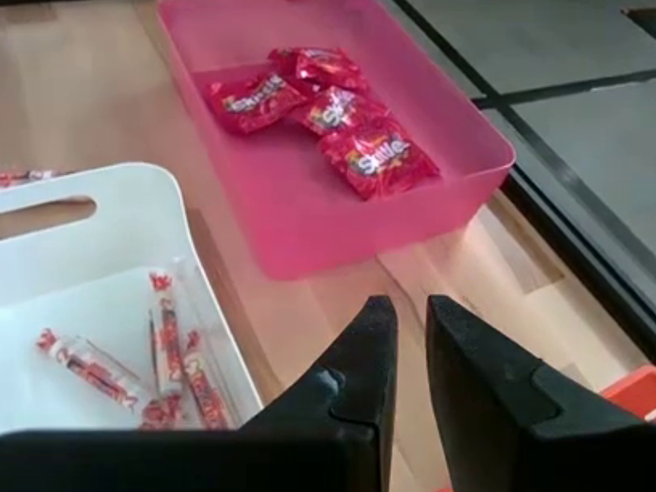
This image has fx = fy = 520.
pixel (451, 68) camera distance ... 208 cm.
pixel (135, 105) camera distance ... 43 cm.
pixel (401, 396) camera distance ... 30 cm.
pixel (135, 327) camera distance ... 30 cm.
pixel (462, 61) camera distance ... 212 cm.
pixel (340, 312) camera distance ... 33 cm.
